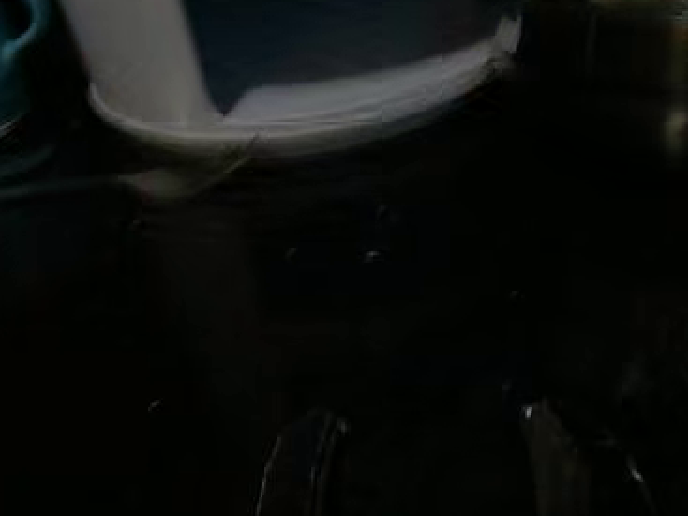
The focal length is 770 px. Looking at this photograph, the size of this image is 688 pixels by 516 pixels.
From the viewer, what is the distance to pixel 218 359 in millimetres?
255

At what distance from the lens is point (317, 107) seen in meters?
0.368

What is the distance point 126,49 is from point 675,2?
24.7 cm

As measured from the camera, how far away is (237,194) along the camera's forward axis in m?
0.347

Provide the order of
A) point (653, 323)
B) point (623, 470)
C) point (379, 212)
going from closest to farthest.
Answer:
1. point (623, 470)
2. point (653, 323)
3. point (379, 212)

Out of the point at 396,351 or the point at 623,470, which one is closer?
the point at 623,470

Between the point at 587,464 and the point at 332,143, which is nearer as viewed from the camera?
the point at 587,464

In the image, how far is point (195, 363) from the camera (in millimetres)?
256

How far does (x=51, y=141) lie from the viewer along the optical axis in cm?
41.2

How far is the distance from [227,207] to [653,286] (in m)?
0.181

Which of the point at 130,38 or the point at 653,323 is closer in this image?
the point at 653,323

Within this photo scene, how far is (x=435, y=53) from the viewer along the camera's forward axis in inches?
15.28

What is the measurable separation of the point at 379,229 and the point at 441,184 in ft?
0.132

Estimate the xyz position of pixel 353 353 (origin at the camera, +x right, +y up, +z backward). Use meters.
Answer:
(0.003, -0.031, -0.247)

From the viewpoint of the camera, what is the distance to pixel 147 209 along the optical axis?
0.346m

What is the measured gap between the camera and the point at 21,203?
366mm

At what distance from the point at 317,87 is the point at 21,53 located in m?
0.166

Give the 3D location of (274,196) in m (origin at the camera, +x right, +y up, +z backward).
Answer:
(-0.030, 0.027, -0.341)

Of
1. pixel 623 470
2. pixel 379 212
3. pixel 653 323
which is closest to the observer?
pixel 623 470

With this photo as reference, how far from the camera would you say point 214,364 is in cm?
25.3

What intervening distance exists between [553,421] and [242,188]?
0.280 m

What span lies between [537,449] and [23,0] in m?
0.425

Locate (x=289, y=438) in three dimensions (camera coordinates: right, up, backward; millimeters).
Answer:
(-8, -26, -108)
